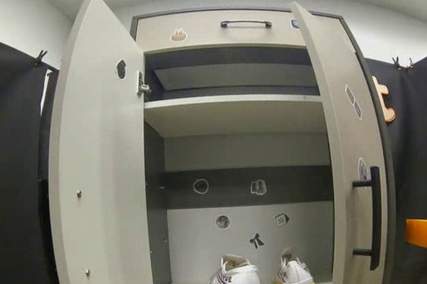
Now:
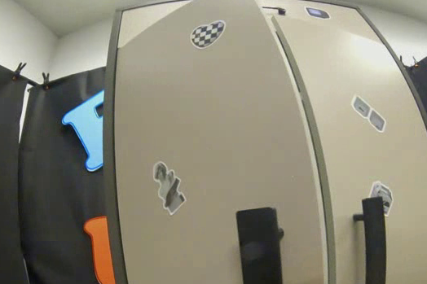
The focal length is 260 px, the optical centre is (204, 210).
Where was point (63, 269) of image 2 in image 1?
hidden
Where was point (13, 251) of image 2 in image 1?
[31, 219]
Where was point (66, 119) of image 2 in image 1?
hidden
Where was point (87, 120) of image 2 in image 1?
hidden
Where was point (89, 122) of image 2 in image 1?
hidden
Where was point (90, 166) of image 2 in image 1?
hidden
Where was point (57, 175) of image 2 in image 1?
hidden
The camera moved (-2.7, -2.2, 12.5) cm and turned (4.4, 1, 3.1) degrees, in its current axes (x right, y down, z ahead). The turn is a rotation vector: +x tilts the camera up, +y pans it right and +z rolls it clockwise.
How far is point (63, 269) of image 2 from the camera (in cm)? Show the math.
In image 1: hidden, so can't triangulate
Estimated depth ≈ 81.4 cm
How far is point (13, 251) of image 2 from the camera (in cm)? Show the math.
In image 1: (31, 219)
Lens distortion: too large to triangulate
Estimated depth ≈ 71.9 cm
